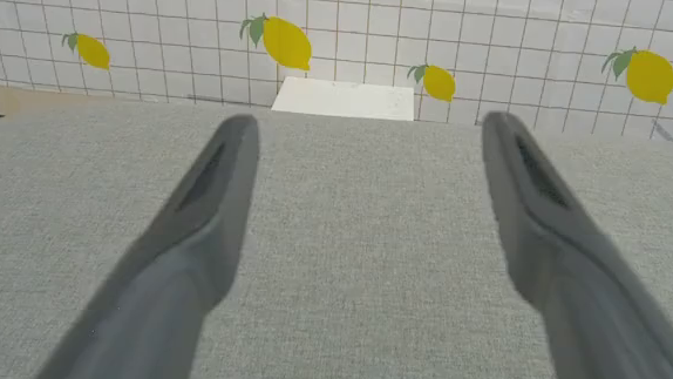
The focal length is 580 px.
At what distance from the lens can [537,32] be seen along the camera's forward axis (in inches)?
33.96

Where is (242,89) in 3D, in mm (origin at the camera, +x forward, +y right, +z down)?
(984, -165, -173)

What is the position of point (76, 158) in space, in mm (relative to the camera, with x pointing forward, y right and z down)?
(397, -178, -22)

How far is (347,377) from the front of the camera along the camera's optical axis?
10.04 inches

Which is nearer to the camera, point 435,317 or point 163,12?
point 435,317

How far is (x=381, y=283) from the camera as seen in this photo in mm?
296

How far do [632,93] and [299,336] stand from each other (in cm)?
82.9

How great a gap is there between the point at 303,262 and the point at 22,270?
0.14m

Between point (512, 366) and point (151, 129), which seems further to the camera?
point (151, 129)

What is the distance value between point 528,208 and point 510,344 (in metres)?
0.19

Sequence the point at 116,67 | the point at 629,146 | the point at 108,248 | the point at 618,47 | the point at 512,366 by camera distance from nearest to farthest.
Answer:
the point at 512,366 → the point at 108,248 → the point at 629,146 → the point at 618,47 → the point at 116,67

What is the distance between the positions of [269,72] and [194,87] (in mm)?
140

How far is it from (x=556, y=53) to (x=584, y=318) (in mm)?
886

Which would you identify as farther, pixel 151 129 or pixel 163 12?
pixel 163 12

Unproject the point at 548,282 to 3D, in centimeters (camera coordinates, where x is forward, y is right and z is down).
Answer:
(9.3, 3.3, 1.4)

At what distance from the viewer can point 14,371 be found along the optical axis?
0.846 feet

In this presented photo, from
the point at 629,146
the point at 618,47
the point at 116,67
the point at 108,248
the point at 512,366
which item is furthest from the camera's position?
the point at 116,67

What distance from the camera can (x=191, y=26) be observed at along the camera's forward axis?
3.027ft

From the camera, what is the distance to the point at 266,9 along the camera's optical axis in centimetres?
89.0

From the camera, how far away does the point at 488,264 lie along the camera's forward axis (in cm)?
30.9

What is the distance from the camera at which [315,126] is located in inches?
17.25

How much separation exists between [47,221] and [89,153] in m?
0.08

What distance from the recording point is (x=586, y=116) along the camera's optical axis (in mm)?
939
